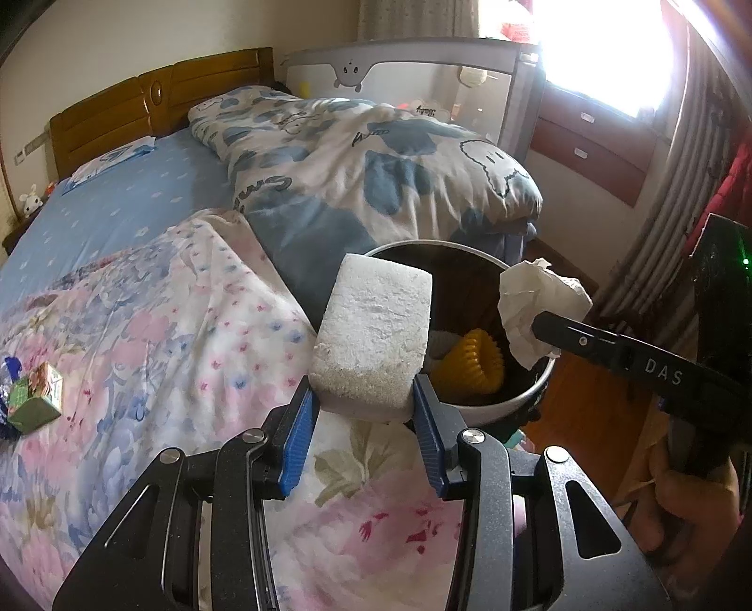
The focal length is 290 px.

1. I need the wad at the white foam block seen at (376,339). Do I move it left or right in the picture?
left
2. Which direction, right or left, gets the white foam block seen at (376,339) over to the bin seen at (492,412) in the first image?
right
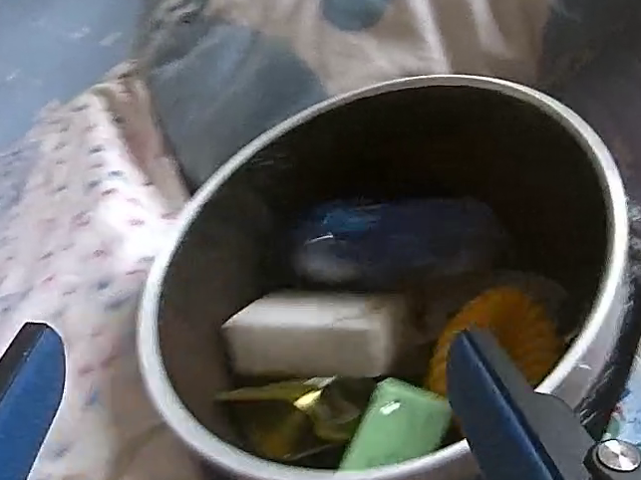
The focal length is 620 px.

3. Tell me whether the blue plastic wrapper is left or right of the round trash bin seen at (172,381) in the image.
right
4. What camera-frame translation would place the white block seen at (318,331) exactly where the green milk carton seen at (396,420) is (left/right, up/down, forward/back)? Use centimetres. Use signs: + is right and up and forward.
2, -2, -6
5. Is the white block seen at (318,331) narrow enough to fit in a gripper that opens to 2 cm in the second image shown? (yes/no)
No.
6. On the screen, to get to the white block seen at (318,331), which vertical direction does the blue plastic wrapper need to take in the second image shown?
down
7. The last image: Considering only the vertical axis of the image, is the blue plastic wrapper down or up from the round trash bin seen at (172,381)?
up
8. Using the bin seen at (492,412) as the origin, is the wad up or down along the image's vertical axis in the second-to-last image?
up
